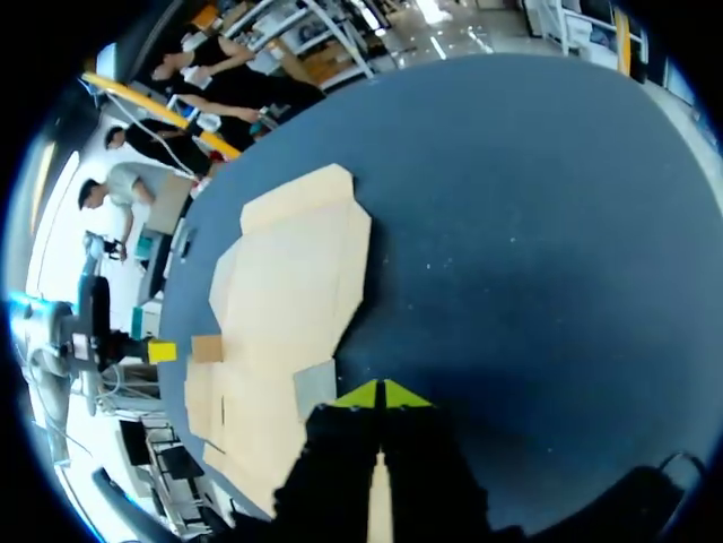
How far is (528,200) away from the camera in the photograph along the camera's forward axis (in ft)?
0.44

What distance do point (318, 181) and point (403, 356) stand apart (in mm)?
184

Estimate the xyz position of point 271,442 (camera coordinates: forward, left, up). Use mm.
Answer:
(189, 109, -156)

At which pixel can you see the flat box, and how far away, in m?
[288,294], 0.214 m

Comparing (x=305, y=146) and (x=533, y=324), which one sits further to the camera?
(x=305, y=146)

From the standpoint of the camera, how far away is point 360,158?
0.716 ft

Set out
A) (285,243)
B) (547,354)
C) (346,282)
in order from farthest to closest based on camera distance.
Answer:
(285,243)
(346,282)
(547,354)

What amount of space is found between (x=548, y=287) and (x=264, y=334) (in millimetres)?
248

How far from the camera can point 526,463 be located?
9.6 cm

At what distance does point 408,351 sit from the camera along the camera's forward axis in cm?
15.2

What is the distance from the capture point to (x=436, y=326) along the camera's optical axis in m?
0.15

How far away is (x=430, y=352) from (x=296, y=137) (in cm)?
36.8

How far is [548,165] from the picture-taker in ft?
0.43

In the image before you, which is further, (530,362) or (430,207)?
(430,207)

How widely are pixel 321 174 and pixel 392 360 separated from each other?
184mm

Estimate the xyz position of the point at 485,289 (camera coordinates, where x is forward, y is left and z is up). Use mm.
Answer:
(138, -68, 1)

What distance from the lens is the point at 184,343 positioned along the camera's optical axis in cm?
34.7

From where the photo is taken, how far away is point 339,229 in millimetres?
203
